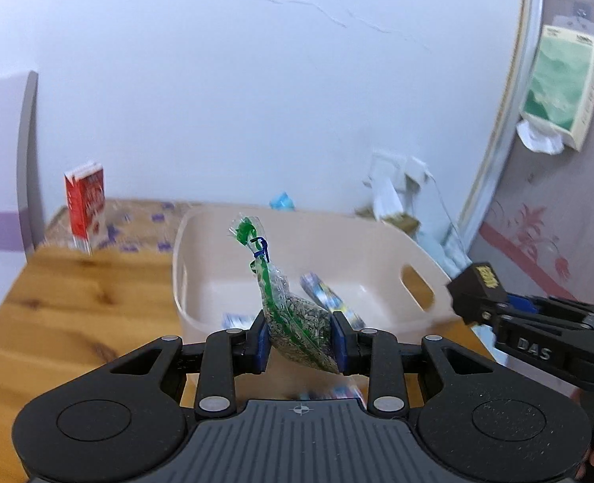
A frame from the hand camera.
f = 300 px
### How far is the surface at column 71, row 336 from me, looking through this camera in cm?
Approximately 25.6cm

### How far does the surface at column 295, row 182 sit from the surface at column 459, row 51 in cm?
Approximately 54.7cm

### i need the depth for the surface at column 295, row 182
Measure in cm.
Approximately 65.1cm

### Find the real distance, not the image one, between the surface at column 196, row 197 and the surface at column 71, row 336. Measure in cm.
Approximately 41.1cm

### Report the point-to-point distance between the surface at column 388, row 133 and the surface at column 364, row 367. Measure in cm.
Approximately 64.3cm

